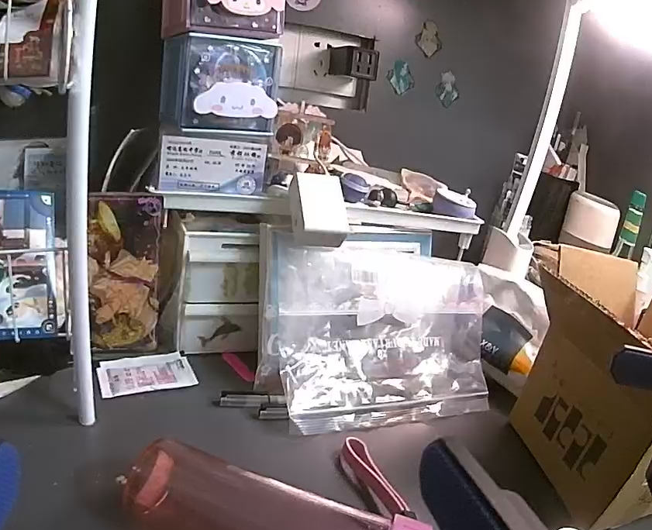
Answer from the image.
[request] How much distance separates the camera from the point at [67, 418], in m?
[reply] 0.304 meters
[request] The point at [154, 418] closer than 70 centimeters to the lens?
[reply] Yes
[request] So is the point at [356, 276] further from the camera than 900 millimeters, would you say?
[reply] No
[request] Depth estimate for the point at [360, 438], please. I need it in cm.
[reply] 36.9 centimeters
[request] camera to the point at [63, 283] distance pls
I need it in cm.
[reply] 29.1 centimeters
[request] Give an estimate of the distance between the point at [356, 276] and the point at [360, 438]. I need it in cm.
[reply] 13.7 centimeters
